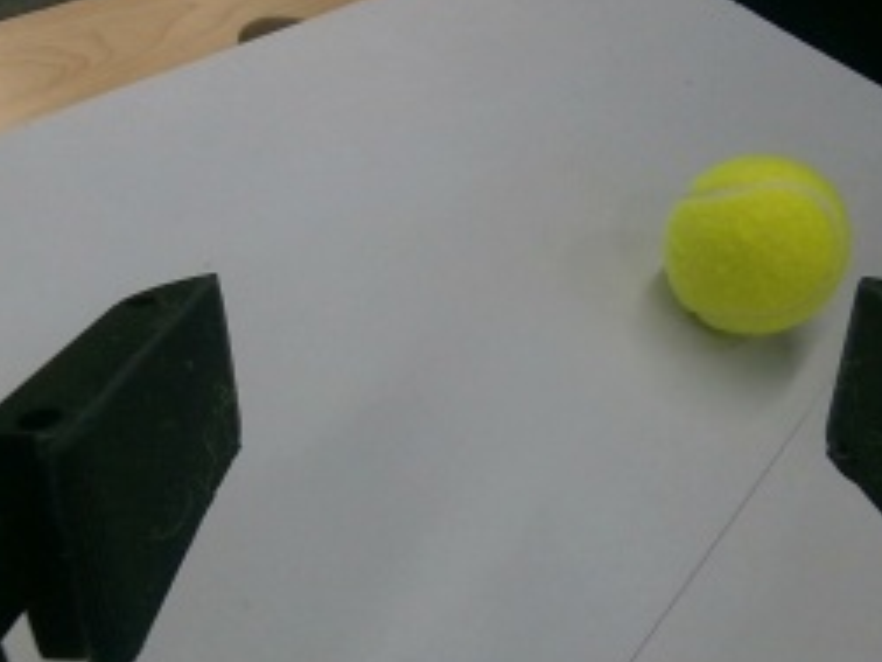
Operator: What's the loose ball at 757,239's width (millimetres)? No need to be exact.
Robot: Around 64mm.
